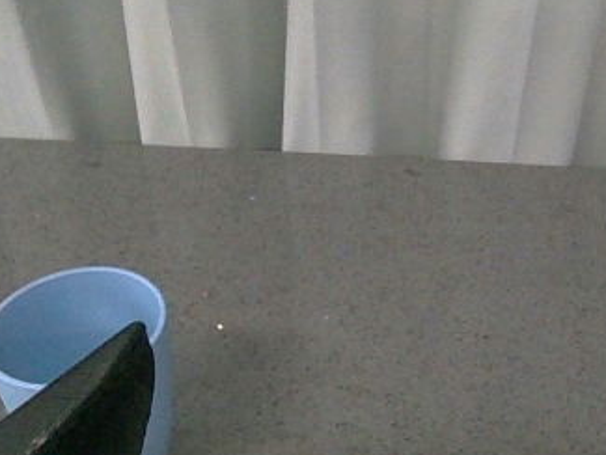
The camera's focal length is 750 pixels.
Input: Does the light blue cup at (x=66, y=338) appear on the right-hand side relative to the gripper? Yes or no?
Output: no
Input: Estimate how far from the lens the light blue cup at (x=66, y=338) is.
Output: Roughly 36.9 cm.
